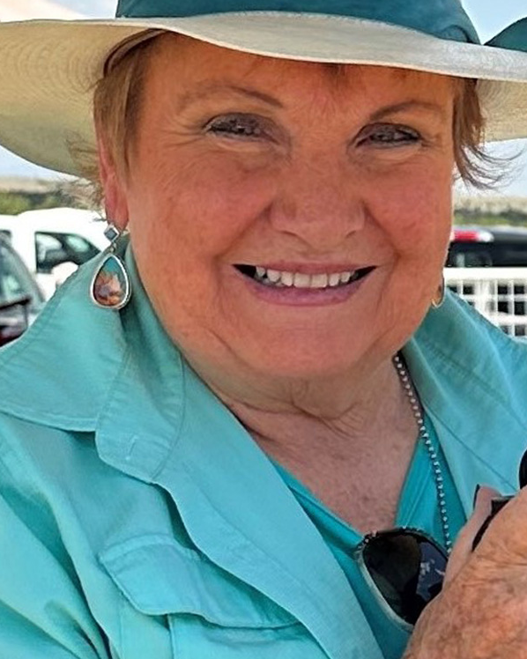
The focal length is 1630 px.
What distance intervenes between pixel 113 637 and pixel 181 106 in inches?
20.8

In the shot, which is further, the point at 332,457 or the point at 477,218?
the point at 477,218

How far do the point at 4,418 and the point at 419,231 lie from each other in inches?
18.5

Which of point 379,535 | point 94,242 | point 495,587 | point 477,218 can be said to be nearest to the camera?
point 495,587

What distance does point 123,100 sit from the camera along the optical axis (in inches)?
67.2

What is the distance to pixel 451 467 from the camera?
73.0 inches

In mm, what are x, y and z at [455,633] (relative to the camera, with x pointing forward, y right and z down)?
(1394, 163, 259)

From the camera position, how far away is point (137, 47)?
1.68 metres

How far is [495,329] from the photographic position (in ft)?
6.86

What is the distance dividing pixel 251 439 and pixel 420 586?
0.23 meters

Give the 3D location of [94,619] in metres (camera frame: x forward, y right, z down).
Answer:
(1.44, -0.15, 0.25)

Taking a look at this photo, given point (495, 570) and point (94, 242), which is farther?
point (94, 242)

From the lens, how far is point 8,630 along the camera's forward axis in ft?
4.61

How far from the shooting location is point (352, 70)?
5.23 feet

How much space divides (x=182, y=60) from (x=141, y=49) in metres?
0.07

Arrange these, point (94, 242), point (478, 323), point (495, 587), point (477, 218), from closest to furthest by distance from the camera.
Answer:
point (495, 587) → point (478, 323) → point (94, 242) → point (477, 218)

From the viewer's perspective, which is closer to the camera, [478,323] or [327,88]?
[327,88]

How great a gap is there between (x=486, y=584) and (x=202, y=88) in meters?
0.57

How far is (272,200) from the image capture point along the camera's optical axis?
1601mm

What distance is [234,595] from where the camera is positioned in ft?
4.91

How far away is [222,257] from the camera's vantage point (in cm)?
162

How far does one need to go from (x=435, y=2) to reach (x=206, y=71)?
25cm

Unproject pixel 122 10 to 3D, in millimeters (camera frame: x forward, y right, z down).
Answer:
(1682, -147, -331)
